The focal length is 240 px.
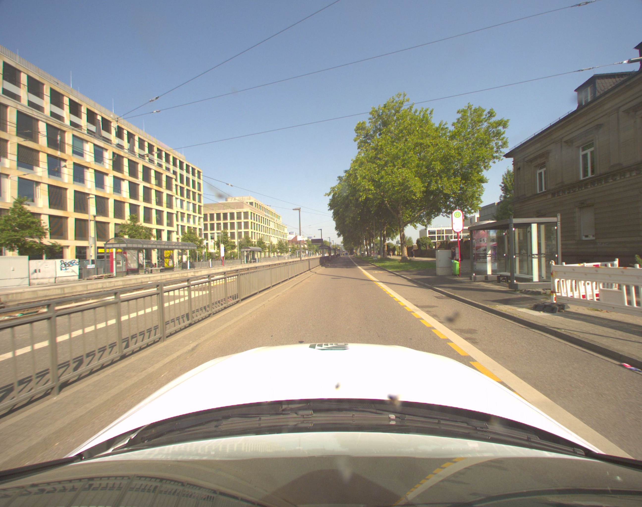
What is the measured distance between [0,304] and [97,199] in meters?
35.6

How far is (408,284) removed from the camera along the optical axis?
12.5 metres

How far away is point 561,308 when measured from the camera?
5.77 meters

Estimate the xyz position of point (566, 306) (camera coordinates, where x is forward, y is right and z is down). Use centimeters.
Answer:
(587, 588, 132)

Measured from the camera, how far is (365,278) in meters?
15.5

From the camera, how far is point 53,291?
11.3m

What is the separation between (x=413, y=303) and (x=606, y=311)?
3.99m

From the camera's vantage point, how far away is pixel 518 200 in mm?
20893

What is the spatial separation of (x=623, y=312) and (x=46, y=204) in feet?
154

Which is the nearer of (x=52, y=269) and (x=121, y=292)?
(x=121, y=292)

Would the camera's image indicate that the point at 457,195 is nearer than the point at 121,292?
No

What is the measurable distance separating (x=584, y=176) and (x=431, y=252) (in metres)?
26.7

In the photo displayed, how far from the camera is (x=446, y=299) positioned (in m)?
8.41

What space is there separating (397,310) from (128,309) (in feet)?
24.1

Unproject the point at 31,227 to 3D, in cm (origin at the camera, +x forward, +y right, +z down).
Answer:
(2314, -2834, -235)

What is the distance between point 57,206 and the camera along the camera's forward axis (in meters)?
30.4

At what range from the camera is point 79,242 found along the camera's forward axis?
107 feet

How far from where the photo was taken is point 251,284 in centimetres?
763

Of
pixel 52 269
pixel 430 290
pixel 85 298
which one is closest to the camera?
pixel 430 290

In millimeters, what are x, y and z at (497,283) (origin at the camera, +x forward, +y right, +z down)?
(10390, 7439, 1336)

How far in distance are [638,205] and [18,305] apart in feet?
95.7

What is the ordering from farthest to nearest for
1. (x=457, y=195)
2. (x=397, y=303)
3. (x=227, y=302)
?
(x=457, y=195) → (x=397, y=303) → (x=227, y=302)

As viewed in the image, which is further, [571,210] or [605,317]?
[571,210]
